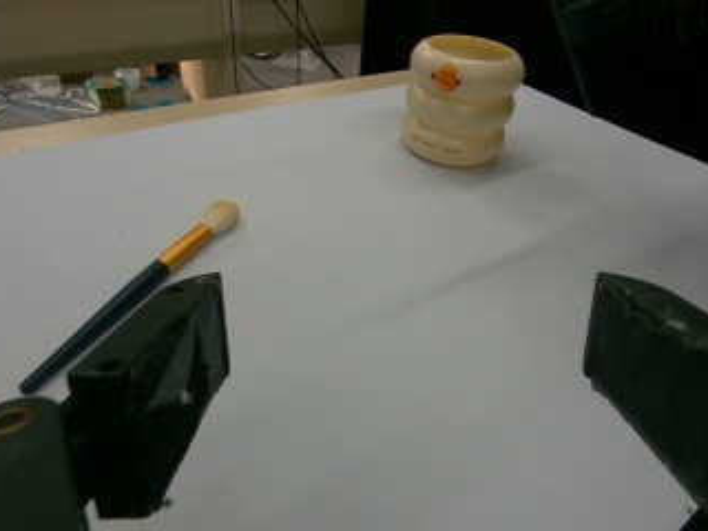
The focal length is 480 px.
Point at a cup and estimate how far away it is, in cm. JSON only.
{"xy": [467, 69], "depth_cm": 39.9}
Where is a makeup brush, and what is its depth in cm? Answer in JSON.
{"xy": [222, 217], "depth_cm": 34.2}
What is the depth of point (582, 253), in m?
0.374
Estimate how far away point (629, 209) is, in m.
0.434
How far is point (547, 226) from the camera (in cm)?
39.8
